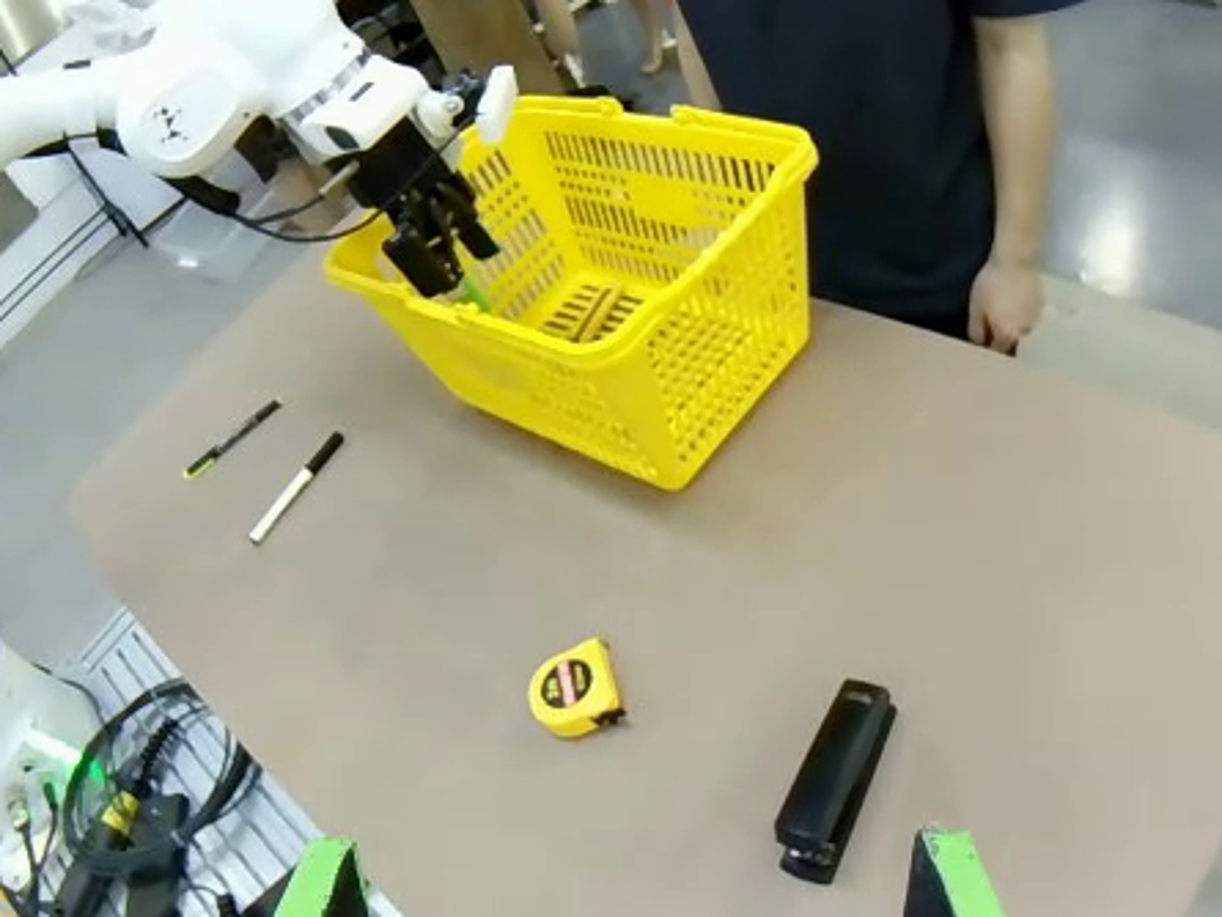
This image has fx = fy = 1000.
Could you estimate how far the yellow basket is from the camera (inches)? -> 34.7
Please work out how wide the tape measure near (578, 701) is. I need it in inches. -> 2.3
Roughly how long would you say the black stapler is (inches)? -> 4.7
